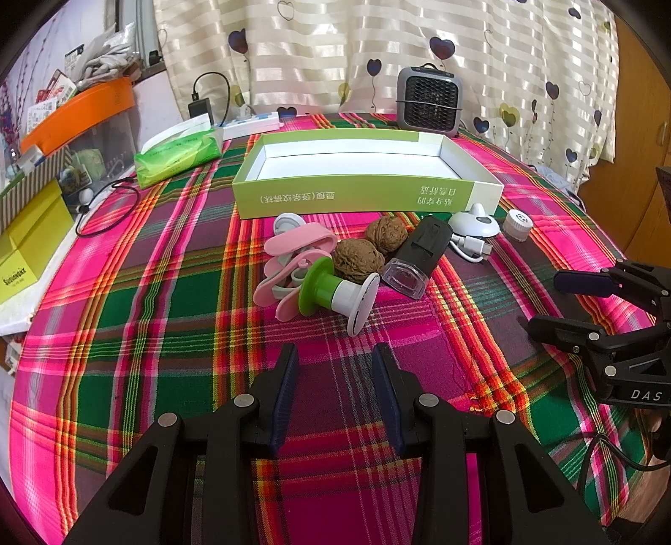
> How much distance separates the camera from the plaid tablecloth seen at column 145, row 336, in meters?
0.13 m.
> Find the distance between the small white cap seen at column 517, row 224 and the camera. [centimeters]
It's roughly 18 cm from the lens.
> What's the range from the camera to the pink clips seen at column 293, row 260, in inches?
It's 6 in away.
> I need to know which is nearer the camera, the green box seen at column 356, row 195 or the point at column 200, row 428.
The point at column 200, row 428 is closest.
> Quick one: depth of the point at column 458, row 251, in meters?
That's 0.18 m.
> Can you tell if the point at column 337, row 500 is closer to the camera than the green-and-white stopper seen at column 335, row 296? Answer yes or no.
Yes
